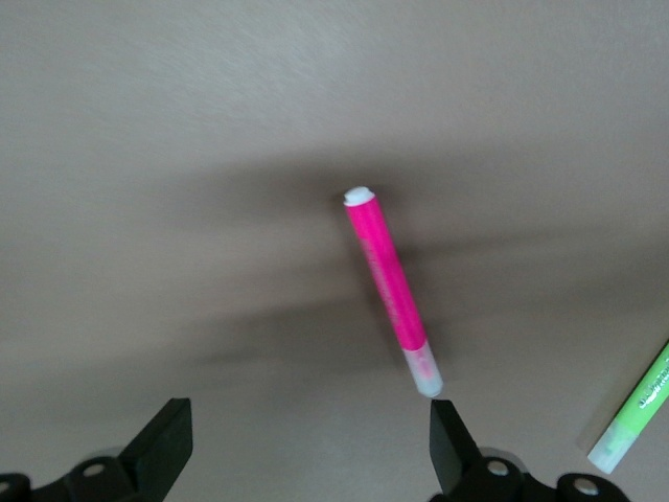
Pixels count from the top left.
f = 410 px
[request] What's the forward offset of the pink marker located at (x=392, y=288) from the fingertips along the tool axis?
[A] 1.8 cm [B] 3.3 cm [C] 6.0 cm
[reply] C
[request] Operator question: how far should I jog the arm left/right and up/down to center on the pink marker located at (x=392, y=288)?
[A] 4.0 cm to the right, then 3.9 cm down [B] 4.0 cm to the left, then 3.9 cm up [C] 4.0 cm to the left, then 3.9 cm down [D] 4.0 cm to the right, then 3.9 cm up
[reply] D
